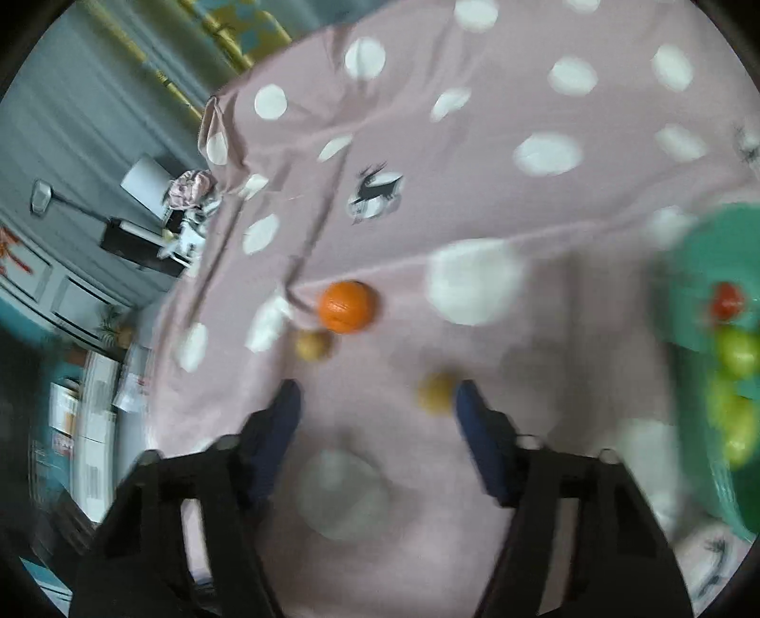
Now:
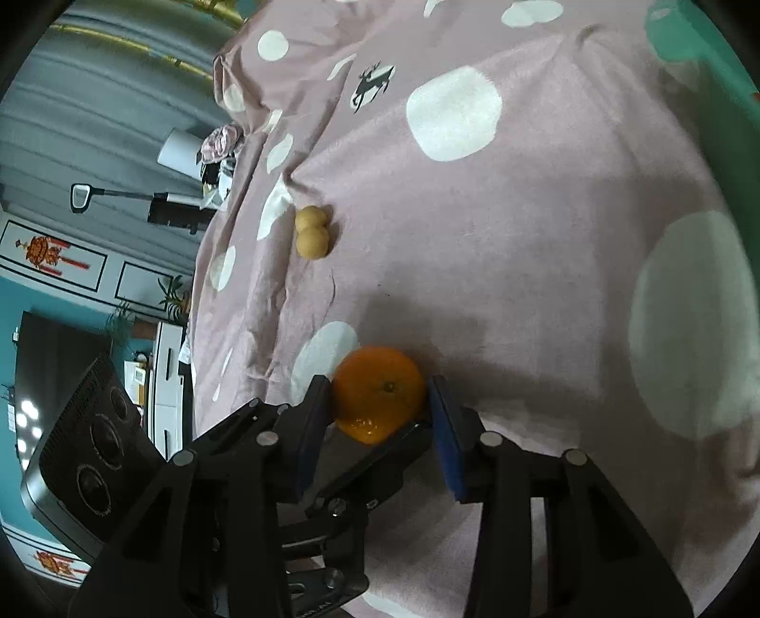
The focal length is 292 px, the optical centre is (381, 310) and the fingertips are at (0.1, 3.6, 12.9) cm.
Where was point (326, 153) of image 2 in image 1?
[331, 281]
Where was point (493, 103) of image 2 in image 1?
[506, 281]
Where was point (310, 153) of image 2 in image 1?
[308, 262]
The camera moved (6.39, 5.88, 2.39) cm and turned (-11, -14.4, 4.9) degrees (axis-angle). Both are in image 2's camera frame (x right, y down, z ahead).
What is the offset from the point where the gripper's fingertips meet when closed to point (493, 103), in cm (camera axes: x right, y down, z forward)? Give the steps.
Same point in image 1: (506, 281)
Lens distortion: too large to triangulate
Depth by eye ≈ 13.6 cm
Right of the camera ≈ 6.9 cm
Down from the camera ≈ -12.7 cm
Offset = (right, down, depth) - fingertips = (6.9, -12.7, 13.6) - (0.1, 3.6, 12.9) = (6.8, -16.3, 0.7) cm
Between the fingers? no
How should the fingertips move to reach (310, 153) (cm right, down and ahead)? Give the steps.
Same point in image 1: (308, 262)
Lens distortion: too large to triangulate
Depth by eye ≈ 26.8 cm
Right of the camera ≈ -7.5 cm
Down from the camera ≈ -16.4 cm
Offset = (right, down, depth) - fingertips = (-7.5, -16.4, 26.8) - (0.1, 3.6, 12.9) = (-7.6, -20.0, 13.9) cm
Between the fingers? no
